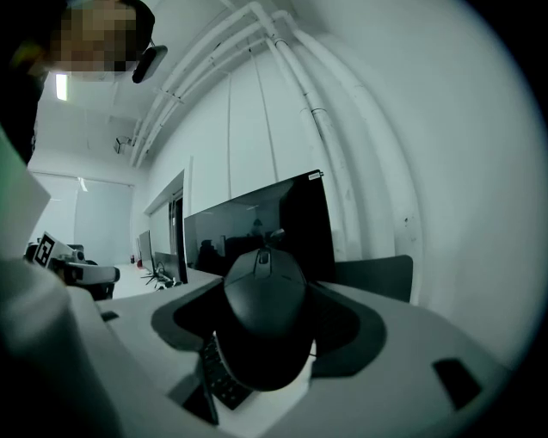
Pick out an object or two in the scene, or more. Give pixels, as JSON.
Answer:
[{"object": "black computer mouse", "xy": [261, 323]}]

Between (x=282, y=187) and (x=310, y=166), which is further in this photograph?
(x=310, y=166)

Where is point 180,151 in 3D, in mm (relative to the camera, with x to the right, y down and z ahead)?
(-1045, -766, 1163)

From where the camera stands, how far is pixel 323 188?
0.238m

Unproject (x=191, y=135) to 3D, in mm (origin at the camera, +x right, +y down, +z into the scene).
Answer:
(-839, -859, 1057)

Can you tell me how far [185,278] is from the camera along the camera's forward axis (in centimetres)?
83.8

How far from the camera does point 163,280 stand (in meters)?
0.895

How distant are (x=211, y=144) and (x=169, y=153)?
111.2 centimetres

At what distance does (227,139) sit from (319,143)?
65.2cm

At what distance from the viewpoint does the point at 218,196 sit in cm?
75.8

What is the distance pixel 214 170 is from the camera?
2.626ft

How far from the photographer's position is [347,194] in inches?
14.66

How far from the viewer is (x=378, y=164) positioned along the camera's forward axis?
14.50 inches

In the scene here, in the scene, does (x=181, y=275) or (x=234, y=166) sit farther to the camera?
(x=181, y=275)

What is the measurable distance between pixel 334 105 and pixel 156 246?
296.6cm

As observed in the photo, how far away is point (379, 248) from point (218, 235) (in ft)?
1.759

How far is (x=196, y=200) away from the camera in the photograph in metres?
0.888

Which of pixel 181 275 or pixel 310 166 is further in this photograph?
pixel 181 275
